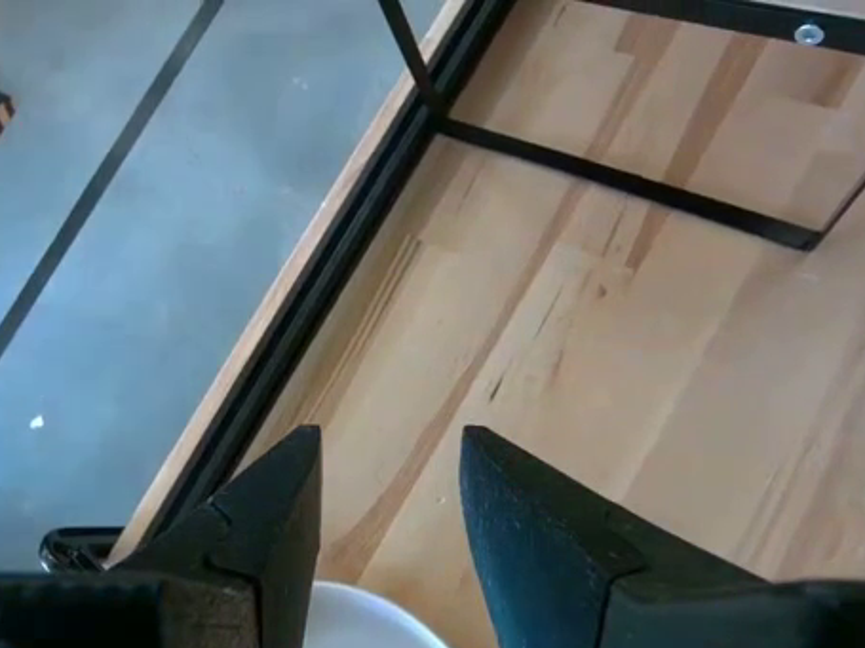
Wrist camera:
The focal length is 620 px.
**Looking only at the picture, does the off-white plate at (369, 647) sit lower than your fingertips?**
yes

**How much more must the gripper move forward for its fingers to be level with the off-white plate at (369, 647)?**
approx. 140 mm

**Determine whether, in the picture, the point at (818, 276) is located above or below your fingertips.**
above

